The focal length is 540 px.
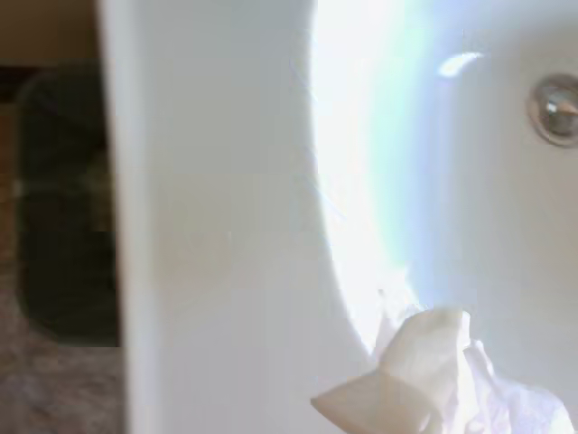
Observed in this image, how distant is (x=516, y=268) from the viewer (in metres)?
0.40

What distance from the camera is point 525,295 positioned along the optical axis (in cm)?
40.1

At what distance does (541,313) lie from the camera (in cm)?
40.1

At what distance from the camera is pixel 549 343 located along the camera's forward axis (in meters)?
0.40

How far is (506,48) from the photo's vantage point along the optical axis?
0.39 meters

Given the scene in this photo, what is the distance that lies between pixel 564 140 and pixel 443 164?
9.3 cm

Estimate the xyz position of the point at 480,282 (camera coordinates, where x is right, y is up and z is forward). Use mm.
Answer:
(134, -45, 396)

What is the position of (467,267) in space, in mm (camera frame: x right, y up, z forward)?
(124, -34, 396)

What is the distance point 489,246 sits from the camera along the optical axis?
401mm

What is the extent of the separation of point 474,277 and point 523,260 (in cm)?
4.0

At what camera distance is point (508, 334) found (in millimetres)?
390

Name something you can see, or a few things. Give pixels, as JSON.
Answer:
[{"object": "trash bin", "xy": [64, 209]}, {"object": "tissue", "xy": [433, 379]}]

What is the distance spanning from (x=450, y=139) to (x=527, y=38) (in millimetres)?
91

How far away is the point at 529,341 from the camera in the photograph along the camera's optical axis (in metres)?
0.39
